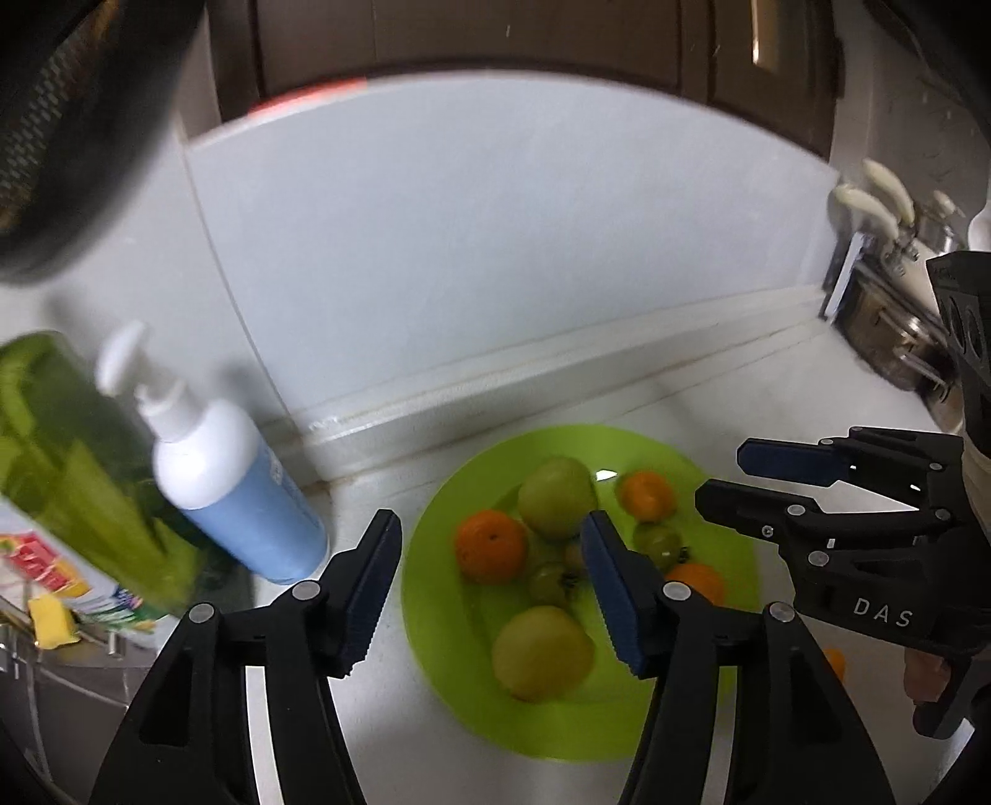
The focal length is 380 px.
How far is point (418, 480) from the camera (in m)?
0.27
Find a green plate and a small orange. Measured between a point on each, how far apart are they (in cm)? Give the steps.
Green plate: pixel (452, 616), depth: about 18.9 cm
Small orange: pixel (490, 543), depth: about 19.4 cm
Gap across the image: about 4.8 cm
Depth gap = 19.4 - 18.9 = 0.5 cm
Total distance = sqrt(gap across the image^2 + depth gap^2) = sqrt(4.8^2 + 0.5^2) = 4.8 cm
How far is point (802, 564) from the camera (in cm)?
7.5
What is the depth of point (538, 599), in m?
0.18
